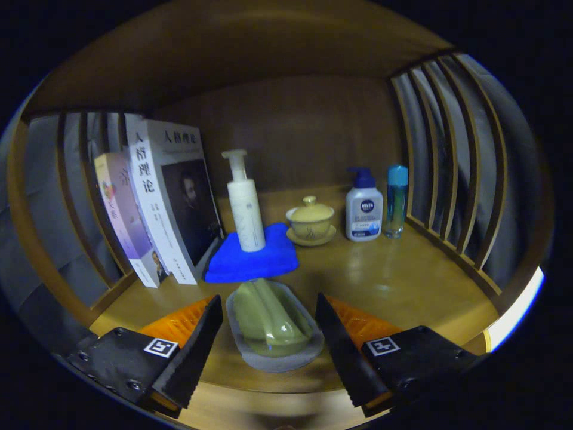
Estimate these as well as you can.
Q: camera to the dish at <274, 325> distance pls
A: 122 mm.
Q: how far is the blue cloth at <252, 261> from the worktop at <393, 275> in real life
A: 193 mm.
Q: Determine whether the white pump bottle at <245, 206> is positioned at a distance of less than 700 mm from the camera.
A: Yes.
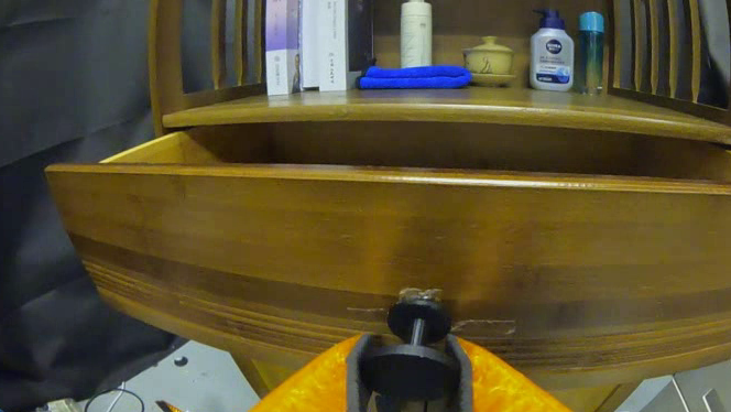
Q: camera to the blue cloth at <413, 77> distance pls
A: 401 mm.
Q: how far is the cabinet at <454, 108> from the white pump bottle at <415, 20> in real life
A: 279 mm.
Q: Determine whether the small lidded cup at <489, 60> is positioned at a distance of less than 200 mm from the camera.
A: No.
